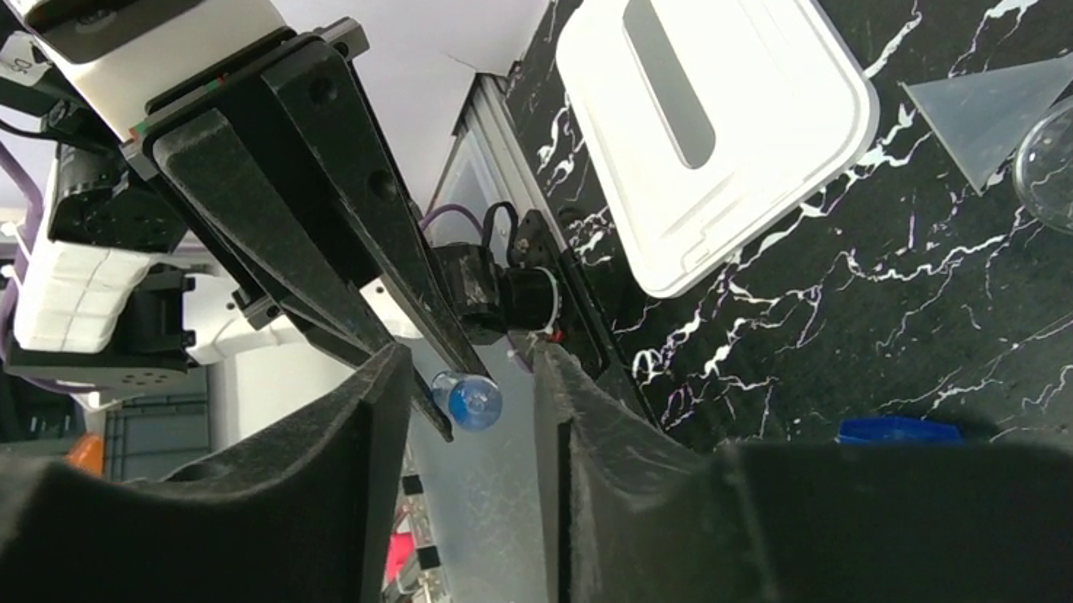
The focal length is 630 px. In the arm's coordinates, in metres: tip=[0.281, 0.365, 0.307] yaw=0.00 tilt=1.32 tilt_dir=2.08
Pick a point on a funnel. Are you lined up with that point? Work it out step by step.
Funnel: pixel (983, 108)
Where the gripper would land if it went straight down: (1036, 355)
Error right in the picture ≈ 0.001 m
Error up in the picture ≈ 0.114 m
Picture right, in the arm's axes = (cos(yaw), sin(yaw)) = (cos(0.00), sin(0.00)) = (1.000, 0.000)
Picture up, in the arm's axes = (-sin(yaw), cos(yaw)) = (0.000, 1.000)
Move = error right * picture right + error up * picture up = 0.001 * (1.000, 0.000) + 0.114 * (0.000, 1.000) = (0.001, 0.114) m
Goal = tip + move = (0.281, 0.365) + (0.001, 0.114) = (0.282, 0.479) m
Length of the move = sqrt(0.001^2 + 0.114^2) = 0.114 m
Lined up (within 0.02 m)? 0.114 >= 0.02, so no
